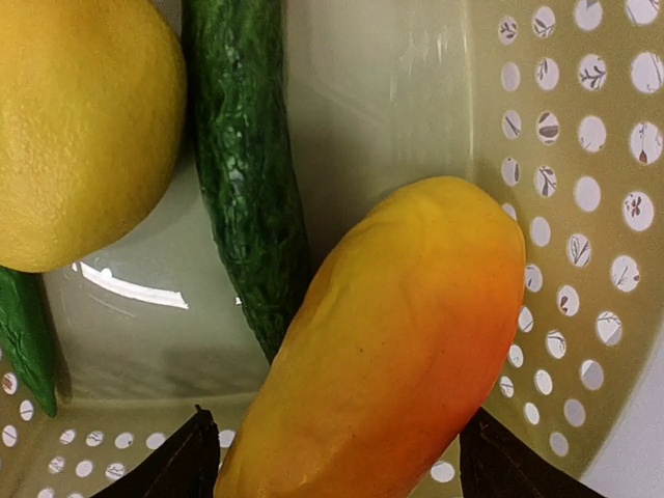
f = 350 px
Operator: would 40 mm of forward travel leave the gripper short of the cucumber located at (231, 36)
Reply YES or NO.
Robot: NO.
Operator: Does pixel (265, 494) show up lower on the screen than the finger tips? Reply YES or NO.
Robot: YES.
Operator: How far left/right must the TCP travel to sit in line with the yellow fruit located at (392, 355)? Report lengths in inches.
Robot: Right 0.4 in.
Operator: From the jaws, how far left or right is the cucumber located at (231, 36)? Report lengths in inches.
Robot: Left 0.9 in.
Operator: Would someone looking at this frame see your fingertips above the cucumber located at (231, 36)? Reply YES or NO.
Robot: NO.
